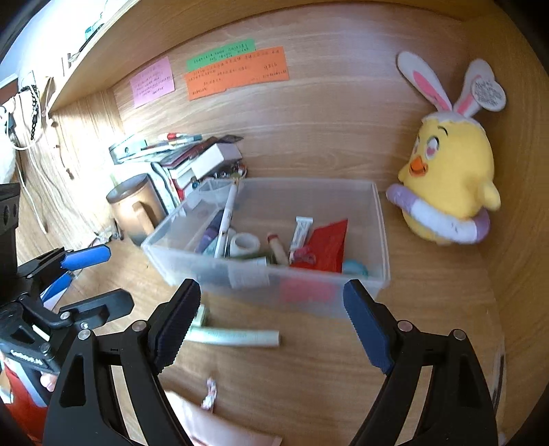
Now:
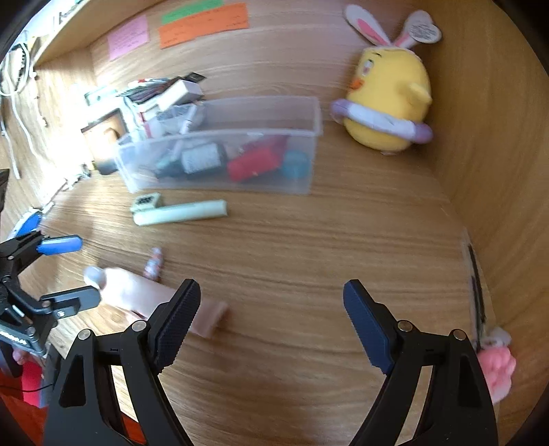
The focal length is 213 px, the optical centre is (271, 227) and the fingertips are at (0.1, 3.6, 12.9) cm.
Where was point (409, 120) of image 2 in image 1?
[472, 220]
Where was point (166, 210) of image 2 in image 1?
[214, 333]
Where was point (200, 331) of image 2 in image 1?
out of view
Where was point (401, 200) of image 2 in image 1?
[450, 314]
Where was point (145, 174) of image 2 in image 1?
[185, 272]
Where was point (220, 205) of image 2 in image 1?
[273, 336]
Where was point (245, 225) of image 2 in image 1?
[298, 358]
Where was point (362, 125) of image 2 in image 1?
[425, 228]
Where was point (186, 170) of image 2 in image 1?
[231, 283]
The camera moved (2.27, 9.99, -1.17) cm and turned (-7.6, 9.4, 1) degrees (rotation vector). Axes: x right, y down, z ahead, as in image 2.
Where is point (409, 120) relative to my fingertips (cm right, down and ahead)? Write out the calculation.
In image 1: (472, 220)
Lens distortion: too large to triangulate
Depth ≈ 20.0 cm
Right of the camera ≈ 17.4 cm
Down from the camera ≈ -13.5 cm
From the fingertips = (right, down, depth) - fingertips = (17.4, -13.5, 20.0) - (0.1, 3.6, 12.9) = (17.3, -17.1, 7.1) cm
Between the fingers? no
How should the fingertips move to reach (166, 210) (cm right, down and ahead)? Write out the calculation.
In image 1: (214, 333)
Lens distortion: too large to triangulate
Depth ≈ 20.0 cm
Right of the camera ≈ -10.8 cm
Down from the camera ≈ -1.8 cm
From the fingertips = (right, down, depth) - fingertips = (-10.8, -1.8, 20.0) - (0.1, 3.6, 12.9) = (-10.9, -5.4, 7.1) cm
Between the fingers? no
